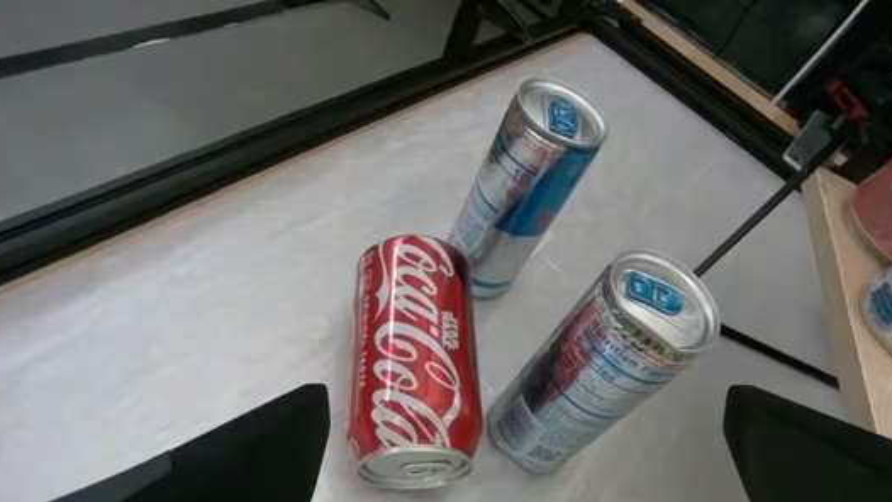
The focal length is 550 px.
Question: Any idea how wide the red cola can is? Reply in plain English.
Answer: 57 millimetres wide.

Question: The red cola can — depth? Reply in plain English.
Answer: 248 millimetres or so.

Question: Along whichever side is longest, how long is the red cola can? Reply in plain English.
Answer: 127 millimetres.

